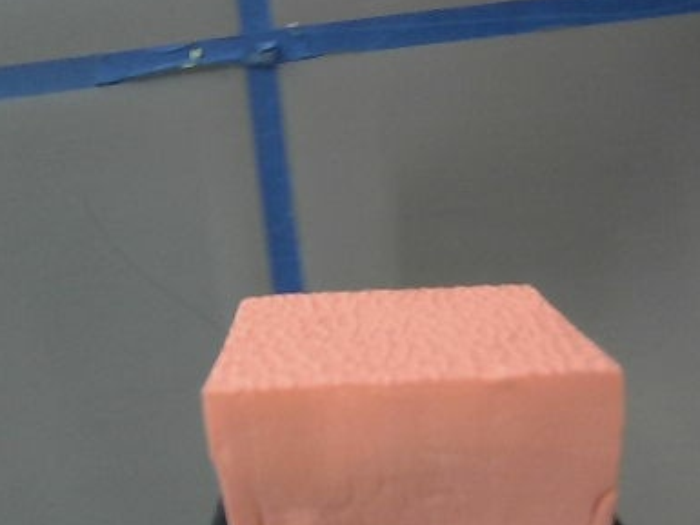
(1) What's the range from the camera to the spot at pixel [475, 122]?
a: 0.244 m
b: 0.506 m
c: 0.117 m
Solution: a
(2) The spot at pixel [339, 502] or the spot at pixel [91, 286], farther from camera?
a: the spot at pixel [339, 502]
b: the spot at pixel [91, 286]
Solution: b
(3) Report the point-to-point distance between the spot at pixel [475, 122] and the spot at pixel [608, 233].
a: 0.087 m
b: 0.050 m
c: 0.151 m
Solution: b
